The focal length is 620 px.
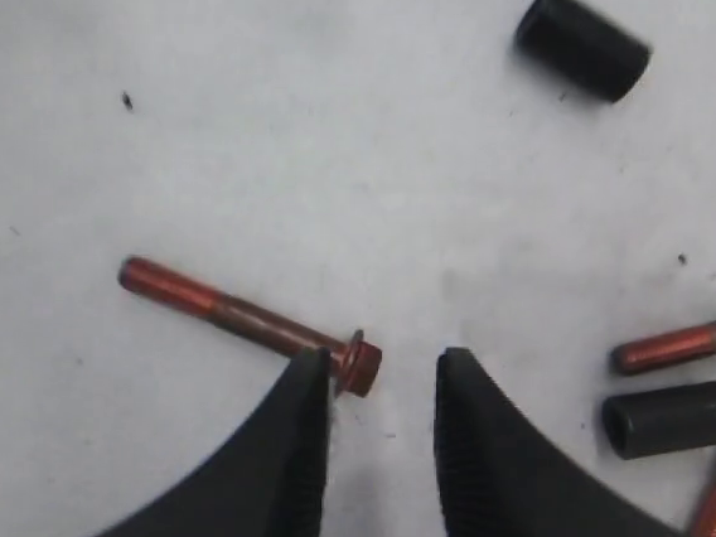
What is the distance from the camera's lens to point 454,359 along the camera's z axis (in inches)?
4.14

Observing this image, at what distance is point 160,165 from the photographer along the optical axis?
0.172m

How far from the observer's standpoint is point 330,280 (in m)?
0.181

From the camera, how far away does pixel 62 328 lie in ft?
0.581

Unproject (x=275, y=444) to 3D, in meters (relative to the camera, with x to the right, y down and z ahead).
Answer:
(-0.010, 0.022, 0.079)

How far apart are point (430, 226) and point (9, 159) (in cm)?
11.7

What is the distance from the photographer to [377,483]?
191 mm

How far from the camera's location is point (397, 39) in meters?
0.172

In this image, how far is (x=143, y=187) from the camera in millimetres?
173

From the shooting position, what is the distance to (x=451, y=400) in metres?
0.098

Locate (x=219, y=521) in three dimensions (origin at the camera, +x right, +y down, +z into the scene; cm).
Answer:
(-1.4, 2.5, 6.4)

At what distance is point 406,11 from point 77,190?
104 mm

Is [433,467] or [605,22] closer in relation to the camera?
[605,22]

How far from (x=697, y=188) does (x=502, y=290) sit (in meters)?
0.068

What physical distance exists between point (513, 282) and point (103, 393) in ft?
0.402
